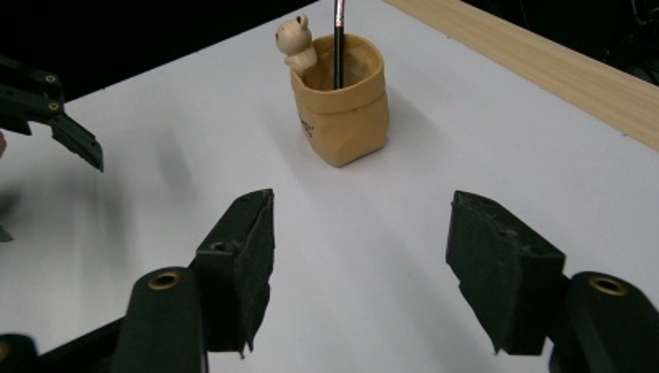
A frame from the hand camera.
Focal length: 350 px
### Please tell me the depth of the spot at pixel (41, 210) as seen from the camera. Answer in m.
It's roughly 0.322 m from the lens.

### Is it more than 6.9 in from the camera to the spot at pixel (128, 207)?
Yes.

